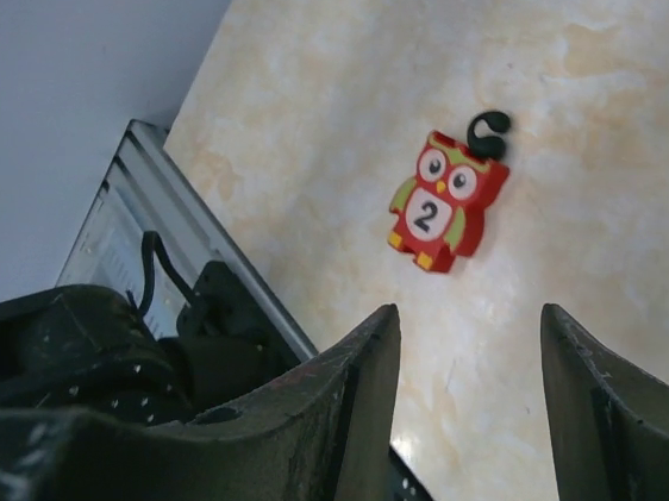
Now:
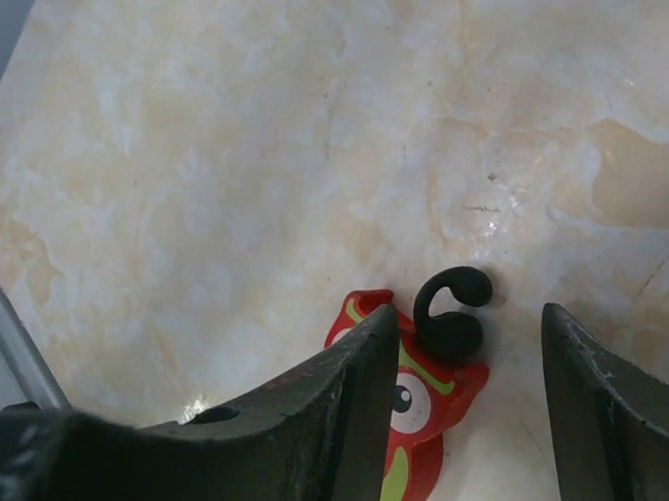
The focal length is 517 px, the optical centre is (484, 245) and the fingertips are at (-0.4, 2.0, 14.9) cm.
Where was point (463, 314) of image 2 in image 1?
[495, 136]
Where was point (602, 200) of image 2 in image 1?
[568, 65]
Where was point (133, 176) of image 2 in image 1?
[291, 107]
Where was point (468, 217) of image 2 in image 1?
[497, 89]
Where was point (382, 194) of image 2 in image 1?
[448, 86]
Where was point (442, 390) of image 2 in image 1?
[483, 171]
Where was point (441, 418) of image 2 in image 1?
[483, 190]
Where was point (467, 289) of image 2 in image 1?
[496, 121]
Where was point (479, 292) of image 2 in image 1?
[502, 123]
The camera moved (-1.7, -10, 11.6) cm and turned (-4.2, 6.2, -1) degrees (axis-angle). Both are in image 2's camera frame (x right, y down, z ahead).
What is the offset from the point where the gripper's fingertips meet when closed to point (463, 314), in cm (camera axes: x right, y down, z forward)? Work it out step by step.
Same point in image 1: (495, 136)
Lens distortion: small
With the camera's turn undone = (495, 136) rotated by (4.2, -6.2, 1) degrees = (441, 95)
Parallax in y = 95 - 314 = -219 px
Pixels from centre = 95 - 245 = -150 px
Depth = (focal length * move down - pixels from centre * move ahead) / parallax = (517 * (-10) - (-150) * 11.6) / (-219) = (-5170 - (-1740)) / (-219) = -3430 / (-219) = 15.7 cm
Right of the camera = (x - centre x) * depth / focal length = (463 - 484) * 15.7 / 517 = -0.6 cm
Down from the camera = (y - centre y) * depth / focal length = (314 - 245) * 15.7 / 517 = 2.1 cm
Offset = (right, down, depth) - fingertips = (-0.6, 2.1, 15.7) - (-0.4, 2.0, 14.9) = (-0.2, 0.1, 0.8) cm
Would the fingertips close on that exact spot? yes
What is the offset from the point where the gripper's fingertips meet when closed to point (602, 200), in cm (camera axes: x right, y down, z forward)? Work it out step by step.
Same point in image 1: (568, 65)
Lens distortion: small
With the camera's turn undone = (568, 65) rotated by (4.2, -6.2, 1) degrees = (516, 25)
Parallax in y = 25 - 200 = -175 px
Pixels from centre = 25 - 245 = -220 px
Depth = (focal length * move down - pixels from centre * move ahead) / parallax = (517 * (-10) - (-220) * 11.6) / (-175) = (-5170 - (-2552)) / (-175) = -2618 / (-175) = 15.0 cm
Right of the camera = (x - centre x) * depth / focal length = (602 - 484) * 15.0 / 517 = 3.4 cm
Down from the camera = (y - centre y) * depth / focal length = (200 - 245) * 15.0 / 517 = -1.3 cm
Offset = (right, down, depth) - fingertips = (3.4, -1.3, 15.0) - (-0.4, 2.0, 14.9) = (3.8, -3.3, 0.1) cm
Would the fingertips close on that exact spot? no
